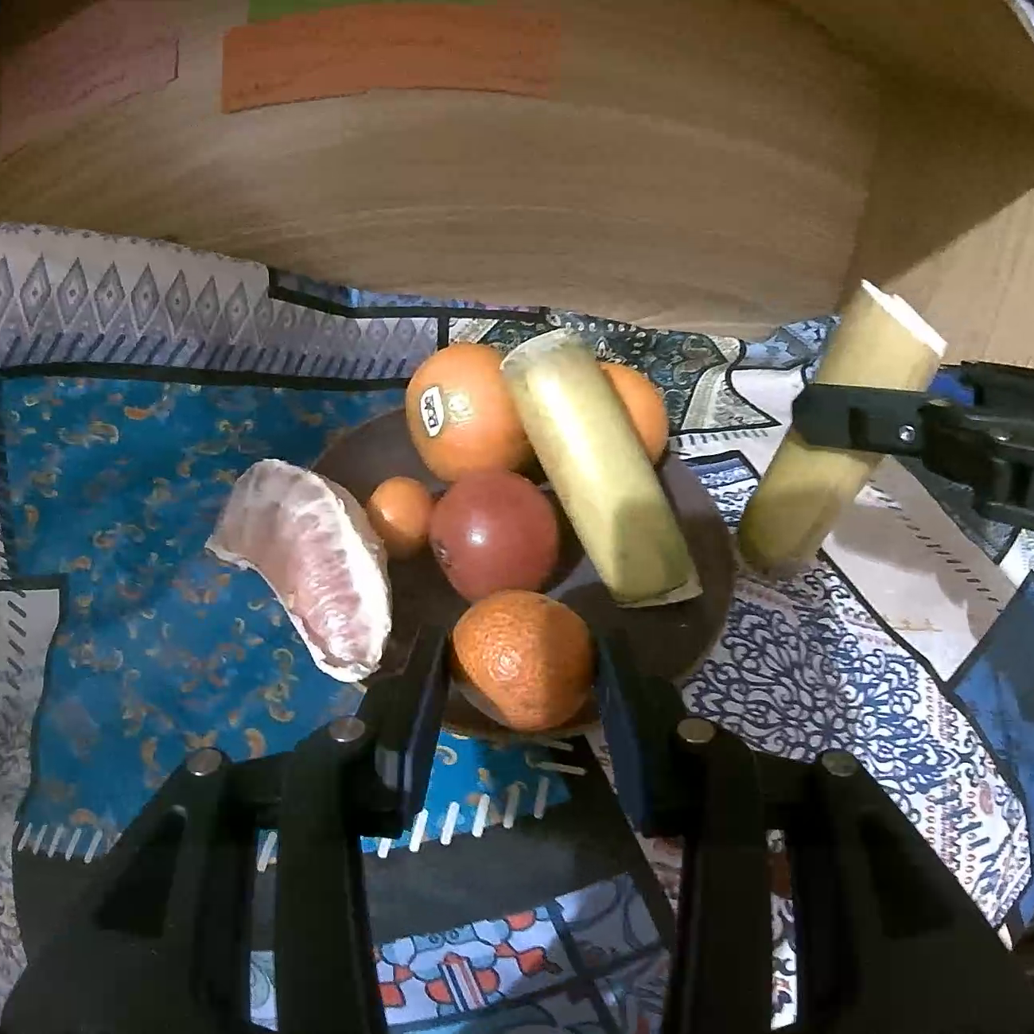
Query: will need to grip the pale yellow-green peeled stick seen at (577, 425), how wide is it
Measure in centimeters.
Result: about 3.7 centimeters
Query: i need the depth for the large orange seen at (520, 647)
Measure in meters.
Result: about 0.106 meters
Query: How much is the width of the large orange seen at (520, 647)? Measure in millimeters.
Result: about 35 millimeters
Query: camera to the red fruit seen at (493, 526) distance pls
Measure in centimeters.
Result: about 16.8 centimeters
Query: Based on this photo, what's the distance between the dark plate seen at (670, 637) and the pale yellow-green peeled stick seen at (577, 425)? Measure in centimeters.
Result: about 8.7 centimeters
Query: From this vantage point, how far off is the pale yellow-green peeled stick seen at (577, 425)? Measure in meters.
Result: about 0.175 meters
